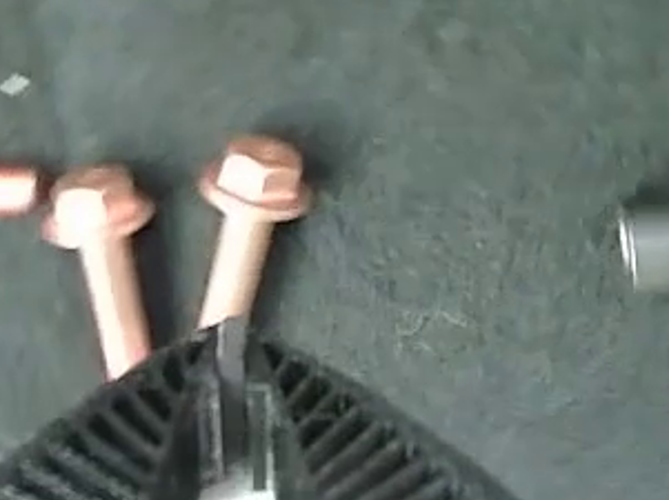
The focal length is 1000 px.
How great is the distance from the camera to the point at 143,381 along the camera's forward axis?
0.114 metres

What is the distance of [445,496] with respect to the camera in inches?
3.75

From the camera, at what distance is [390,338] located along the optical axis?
0.695 feet

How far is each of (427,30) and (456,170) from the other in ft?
0.093

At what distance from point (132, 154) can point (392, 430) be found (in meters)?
0.109

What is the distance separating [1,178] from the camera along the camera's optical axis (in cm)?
19.9

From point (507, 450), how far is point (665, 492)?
36mm

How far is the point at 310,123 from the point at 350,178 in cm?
1.4

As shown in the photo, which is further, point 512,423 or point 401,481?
point 512,423

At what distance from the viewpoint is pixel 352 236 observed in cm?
20.1

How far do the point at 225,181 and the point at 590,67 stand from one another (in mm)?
70

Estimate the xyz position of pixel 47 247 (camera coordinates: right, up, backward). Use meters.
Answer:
(-0.059, 0.001, -0.208)

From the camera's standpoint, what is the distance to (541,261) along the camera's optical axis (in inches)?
7.90

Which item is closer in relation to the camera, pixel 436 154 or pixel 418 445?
pixel 418 445

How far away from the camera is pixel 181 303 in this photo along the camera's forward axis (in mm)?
212

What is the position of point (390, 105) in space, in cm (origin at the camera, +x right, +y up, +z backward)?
(1.1, 2.7, -18.8)

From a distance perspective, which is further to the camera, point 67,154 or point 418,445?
point 67,154

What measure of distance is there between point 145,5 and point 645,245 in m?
0.106

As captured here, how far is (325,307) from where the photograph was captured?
21.0cm

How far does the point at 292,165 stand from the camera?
7.42 inches

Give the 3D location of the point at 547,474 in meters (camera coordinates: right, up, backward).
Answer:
(0.047, -0.049, -0.225)
